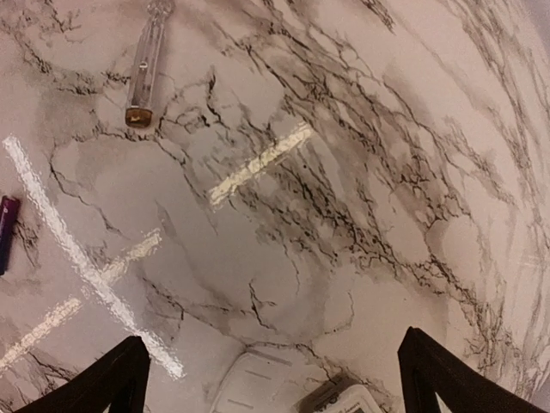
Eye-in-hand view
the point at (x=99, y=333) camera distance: 132 mm.
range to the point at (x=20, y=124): 119 mm.
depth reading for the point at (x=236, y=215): 150 mm.
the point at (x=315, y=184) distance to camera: 161 mm.
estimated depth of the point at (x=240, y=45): 150 mm.
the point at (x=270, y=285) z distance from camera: 155 mm.
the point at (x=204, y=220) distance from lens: 146 mm.
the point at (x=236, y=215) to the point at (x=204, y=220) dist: 17 mm.
